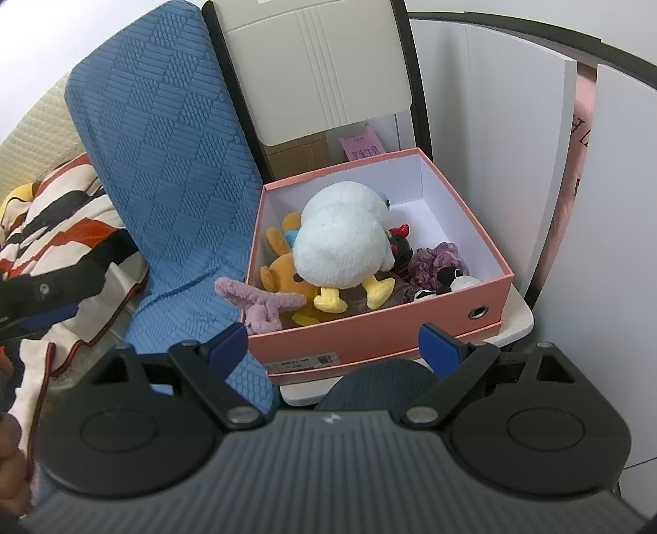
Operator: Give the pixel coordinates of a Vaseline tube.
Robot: No Vaseline tube in this image
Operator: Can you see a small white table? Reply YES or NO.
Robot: YES
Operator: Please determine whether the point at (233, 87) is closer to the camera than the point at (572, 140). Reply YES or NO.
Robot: NO
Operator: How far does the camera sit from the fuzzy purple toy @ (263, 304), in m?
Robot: 0.326 meters
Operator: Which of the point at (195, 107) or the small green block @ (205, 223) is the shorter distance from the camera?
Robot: Small green block not found
